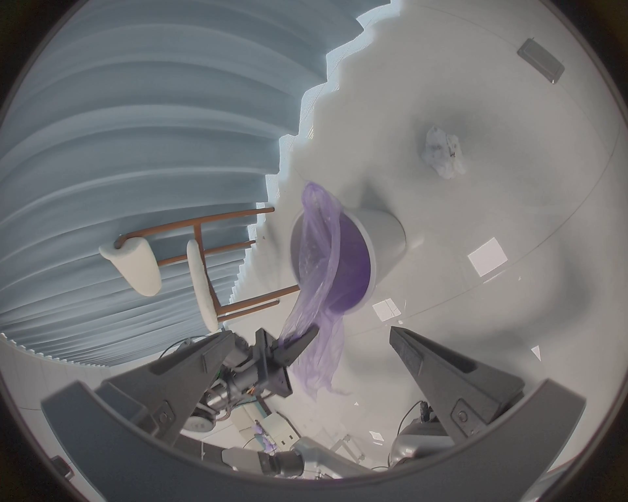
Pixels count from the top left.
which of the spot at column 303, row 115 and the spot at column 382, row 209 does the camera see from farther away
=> The spot at column 303, row 115 lies farther out.
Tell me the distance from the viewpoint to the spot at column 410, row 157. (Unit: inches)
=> 14.2 inches from the camera.
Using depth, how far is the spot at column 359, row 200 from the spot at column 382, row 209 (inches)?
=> approx 3.2 inches
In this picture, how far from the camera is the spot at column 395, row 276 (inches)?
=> Estimated at 17.1 inches.
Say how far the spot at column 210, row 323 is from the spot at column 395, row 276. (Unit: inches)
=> It's about 24.0 inches.
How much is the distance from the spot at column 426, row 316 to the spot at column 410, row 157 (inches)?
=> ~16.4 inches
